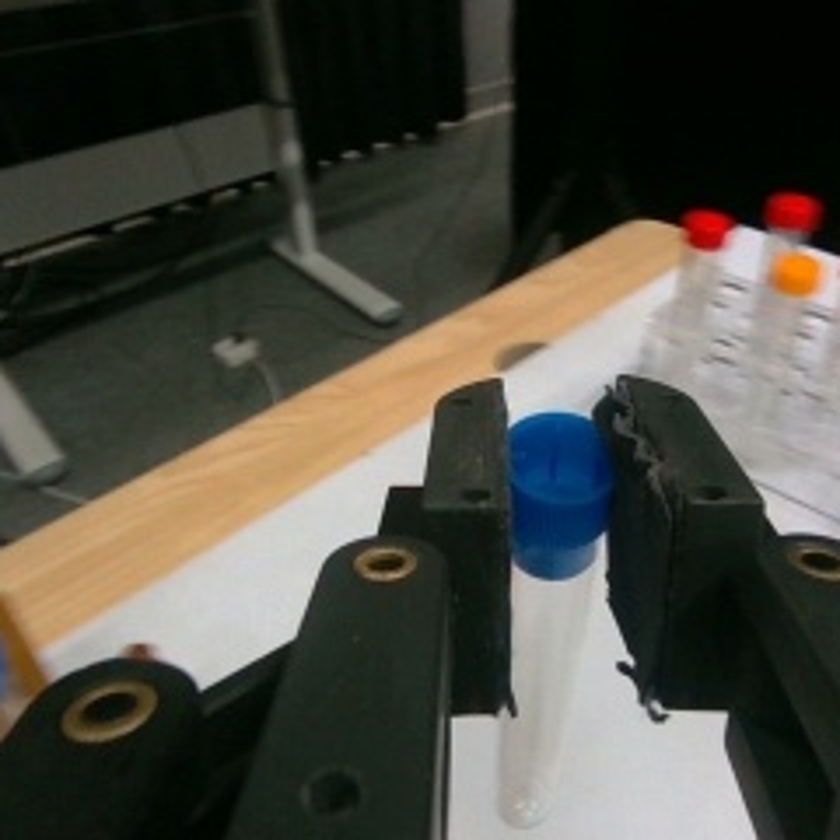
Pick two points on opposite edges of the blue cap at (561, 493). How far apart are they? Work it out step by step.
Actual size ≈ 2.1 cm
Edge pixels: (558, 413), (565, 574)
Apparent size = sqrt((565 - 558)^2 + (574 - 413)^2) = 161 px
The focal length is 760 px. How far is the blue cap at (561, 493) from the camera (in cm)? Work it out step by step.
Depth = focal length * actual size / apparent size = 760 * 2.1 / 161 = 9.9 cm
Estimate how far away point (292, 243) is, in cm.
188.8
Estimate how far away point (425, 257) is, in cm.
191.4
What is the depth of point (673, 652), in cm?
8.1
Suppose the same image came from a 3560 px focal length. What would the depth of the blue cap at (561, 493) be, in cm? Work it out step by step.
Depth = focal length * actual size / apparent size = 3560 * 2.1 / 161 = 46.4 cm
